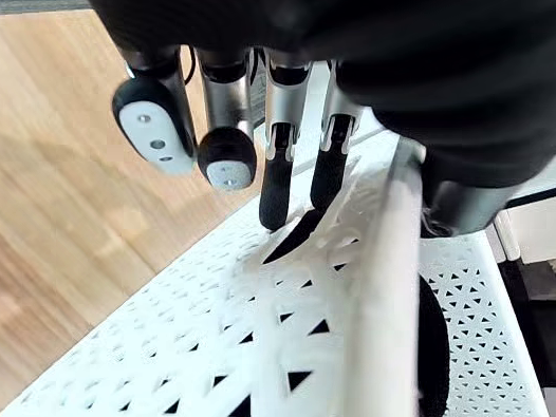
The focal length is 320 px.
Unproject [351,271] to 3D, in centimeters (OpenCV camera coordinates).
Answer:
(1.7, 1.5, 7.6)

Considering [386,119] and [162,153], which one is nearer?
[386,119]

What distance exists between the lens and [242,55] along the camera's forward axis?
85mm

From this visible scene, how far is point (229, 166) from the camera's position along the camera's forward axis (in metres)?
0.101

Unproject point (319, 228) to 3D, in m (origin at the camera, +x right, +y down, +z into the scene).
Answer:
(0.016, 0.008, 0.122)

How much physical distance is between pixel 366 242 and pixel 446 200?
0.82 inches

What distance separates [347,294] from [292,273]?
0.034 metres

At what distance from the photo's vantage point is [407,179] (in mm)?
82

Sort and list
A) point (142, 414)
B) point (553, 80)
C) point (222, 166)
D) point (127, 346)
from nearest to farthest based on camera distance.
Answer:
point (553, 80)
point (142, 414)
point (222, 166)
point (127, 346)

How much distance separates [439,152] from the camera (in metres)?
0.063

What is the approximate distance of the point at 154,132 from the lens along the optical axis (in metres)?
0.084

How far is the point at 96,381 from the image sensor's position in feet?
0.385

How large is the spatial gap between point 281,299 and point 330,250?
0.075 feet

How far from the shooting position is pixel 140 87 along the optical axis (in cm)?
7.6

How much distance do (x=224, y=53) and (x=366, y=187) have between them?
0.215ft

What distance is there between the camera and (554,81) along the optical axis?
0.148 feet

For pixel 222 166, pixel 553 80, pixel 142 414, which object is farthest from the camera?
pixel 222 166

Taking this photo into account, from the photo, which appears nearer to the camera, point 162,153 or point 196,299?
point 162,153

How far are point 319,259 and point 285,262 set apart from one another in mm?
23

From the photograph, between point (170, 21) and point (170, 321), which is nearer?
point (170, 21)

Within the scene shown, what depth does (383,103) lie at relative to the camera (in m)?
0.057

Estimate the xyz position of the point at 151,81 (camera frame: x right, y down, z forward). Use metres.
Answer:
(-0.030, -0.030, 0.077)

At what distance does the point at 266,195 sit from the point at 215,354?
7.5 centimetres
